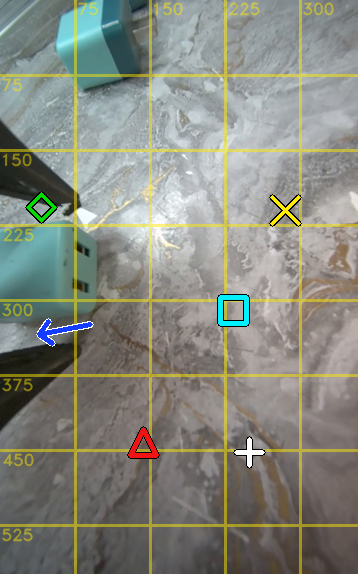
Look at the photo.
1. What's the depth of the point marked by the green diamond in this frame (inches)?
~4.9 inches
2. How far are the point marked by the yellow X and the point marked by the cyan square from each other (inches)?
~2.1 inches
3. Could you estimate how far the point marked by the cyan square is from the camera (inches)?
~3.4 inches
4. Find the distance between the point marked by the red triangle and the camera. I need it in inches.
~3.1 inches
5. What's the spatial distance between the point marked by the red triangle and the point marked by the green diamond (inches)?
~5.4 inches
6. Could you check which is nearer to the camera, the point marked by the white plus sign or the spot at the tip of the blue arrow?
the point marked by the white plus sign
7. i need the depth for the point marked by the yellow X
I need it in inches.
~3.8 inches
